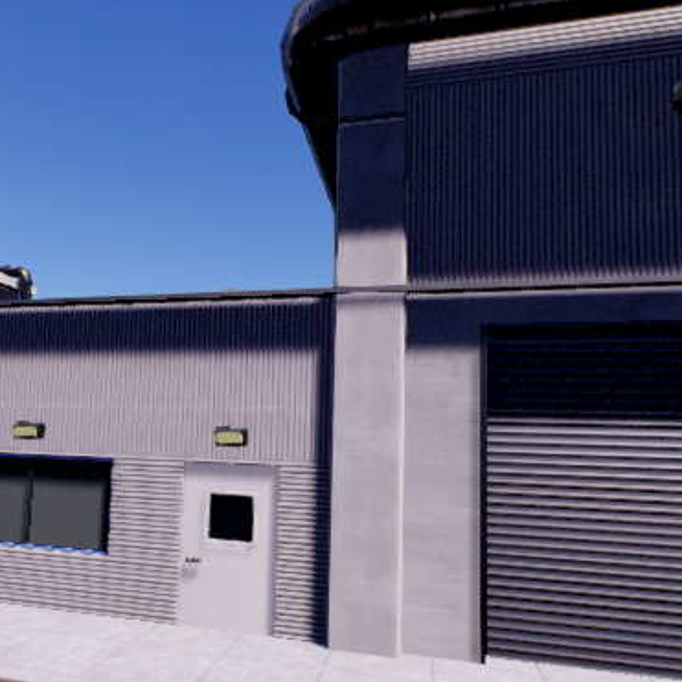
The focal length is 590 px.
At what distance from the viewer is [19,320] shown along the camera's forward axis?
9348mm

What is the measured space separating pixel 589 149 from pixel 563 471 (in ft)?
14.1

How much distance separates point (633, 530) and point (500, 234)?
13.9 feet

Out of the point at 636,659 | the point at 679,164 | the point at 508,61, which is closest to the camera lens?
the point at 636,659

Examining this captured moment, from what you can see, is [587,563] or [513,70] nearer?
[587,563]

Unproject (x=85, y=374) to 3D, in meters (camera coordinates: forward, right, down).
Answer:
(9.02, -4.16, 0.55)

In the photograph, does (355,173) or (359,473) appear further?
(355,173)

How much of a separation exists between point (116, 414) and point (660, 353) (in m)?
7.71

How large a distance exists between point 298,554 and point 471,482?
101 inches

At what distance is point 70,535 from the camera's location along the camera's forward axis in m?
8.70

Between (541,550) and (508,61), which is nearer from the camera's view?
(541,550)

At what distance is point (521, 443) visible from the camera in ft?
27.3

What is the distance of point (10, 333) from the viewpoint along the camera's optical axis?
30.6 feet

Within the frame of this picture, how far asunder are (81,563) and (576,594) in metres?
7.10

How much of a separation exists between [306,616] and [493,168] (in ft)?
22.2

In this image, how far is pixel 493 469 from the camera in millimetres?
8303

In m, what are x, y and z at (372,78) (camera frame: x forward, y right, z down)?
(9.03, 0.37, -3.74)

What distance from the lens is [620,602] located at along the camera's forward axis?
783cm

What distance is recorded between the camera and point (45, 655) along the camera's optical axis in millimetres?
6562

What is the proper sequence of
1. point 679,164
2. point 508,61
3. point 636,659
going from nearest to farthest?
point 636,659 < point 679,164 < point 508,61

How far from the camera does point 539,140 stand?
876 cm

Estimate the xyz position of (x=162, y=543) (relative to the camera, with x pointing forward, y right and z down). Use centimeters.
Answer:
(838, -271, 308)

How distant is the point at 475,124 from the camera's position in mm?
8920
